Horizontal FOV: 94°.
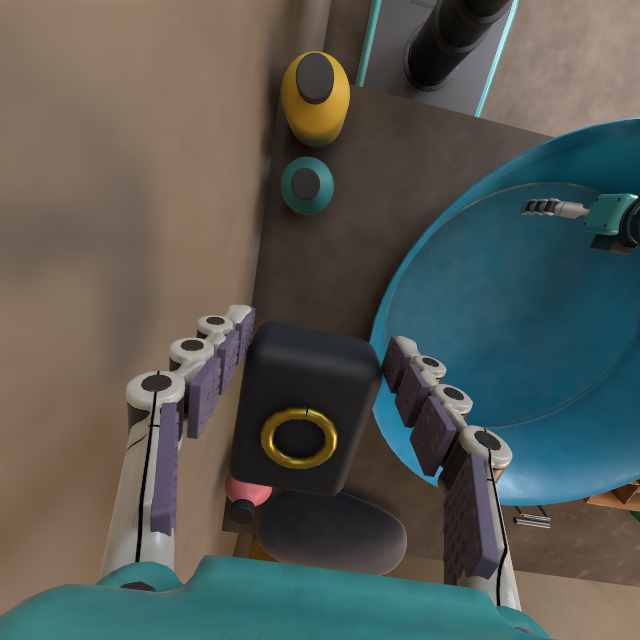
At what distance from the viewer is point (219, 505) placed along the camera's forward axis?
2.555 feet

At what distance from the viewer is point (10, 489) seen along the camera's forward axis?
12.6cm

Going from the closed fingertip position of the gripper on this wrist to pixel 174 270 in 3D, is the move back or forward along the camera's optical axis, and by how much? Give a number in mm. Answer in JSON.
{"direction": "forward", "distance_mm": 92}

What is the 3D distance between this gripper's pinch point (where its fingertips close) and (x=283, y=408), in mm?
37

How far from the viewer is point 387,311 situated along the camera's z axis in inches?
25.98

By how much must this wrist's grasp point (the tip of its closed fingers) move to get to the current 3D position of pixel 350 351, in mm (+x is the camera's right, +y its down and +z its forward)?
(16, 1, 13)

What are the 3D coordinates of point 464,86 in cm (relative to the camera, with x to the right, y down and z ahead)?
(51.4, -83.1, 105.0)

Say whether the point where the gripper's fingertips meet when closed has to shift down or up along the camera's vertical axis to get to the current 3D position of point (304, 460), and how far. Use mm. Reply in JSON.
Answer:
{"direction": "down", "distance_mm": 63}

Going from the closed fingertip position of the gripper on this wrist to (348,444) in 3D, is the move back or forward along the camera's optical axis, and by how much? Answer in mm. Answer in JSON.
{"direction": "forward", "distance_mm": 19}

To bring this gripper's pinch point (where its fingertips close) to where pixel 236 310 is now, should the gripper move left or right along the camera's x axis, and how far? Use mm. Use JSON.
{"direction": "left", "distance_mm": 41}

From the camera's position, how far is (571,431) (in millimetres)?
719

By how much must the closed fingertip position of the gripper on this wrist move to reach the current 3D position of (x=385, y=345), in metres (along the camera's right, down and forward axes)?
(0.153, 0.043, 0.542)

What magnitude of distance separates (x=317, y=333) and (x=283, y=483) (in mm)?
93

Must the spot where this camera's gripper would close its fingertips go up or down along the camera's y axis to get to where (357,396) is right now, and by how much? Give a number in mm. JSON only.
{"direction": "down", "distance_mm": 24}

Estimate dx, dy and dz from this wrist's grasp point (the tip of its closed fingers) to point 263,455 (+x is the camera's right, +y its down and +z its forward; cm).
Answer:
(-3.3, 6.2, 2.1)

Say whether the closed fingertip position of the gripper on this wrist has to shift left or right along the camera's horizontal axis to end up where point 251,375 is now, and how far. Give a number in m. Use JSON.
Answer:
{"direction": "left", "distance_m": 0.035}

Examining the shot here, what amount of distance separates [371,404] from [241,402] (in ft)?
0.232

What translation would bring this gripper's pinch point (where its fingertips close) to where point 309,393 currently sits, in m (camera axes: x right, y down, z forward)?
(-0.006, 0.022, 0.005)

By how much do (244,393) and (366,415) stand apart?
67mm

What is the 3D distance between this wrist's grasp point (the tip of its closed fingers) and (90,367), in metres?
0.127
